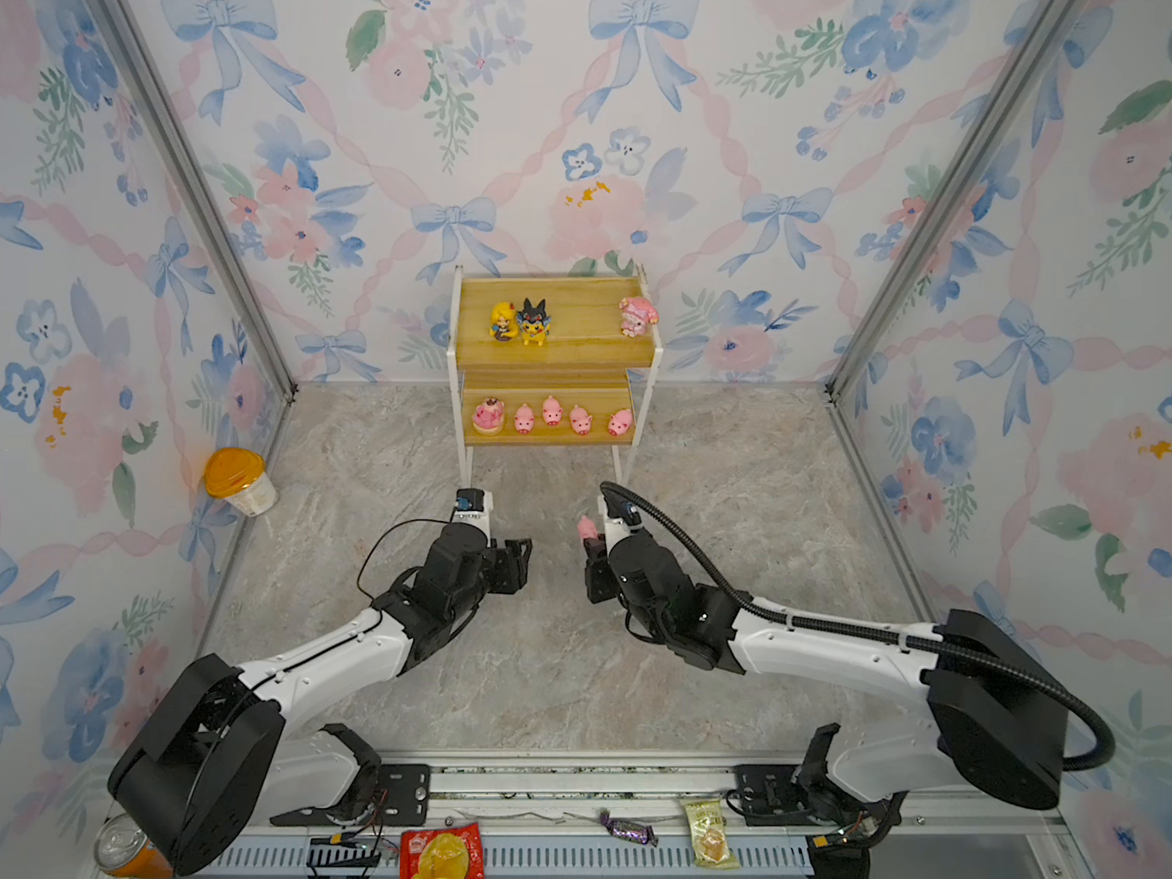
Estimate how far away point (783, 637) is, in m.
0.550
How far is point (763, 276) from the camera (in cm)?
106.6
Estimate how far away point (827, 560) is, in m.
0.981
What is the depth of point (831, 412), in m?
1.220
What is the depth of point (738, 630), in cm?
58.1
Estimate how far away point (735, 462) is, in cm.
111.7
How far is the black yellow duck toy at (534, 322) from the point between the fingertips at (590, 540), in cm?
32.5
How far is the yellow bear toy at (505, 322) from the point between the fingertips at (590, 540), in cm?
33.8
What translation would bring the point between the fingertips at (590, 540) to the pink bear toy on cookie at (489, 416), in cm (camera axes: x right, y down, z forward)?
-15.4, -18.7, 8.0
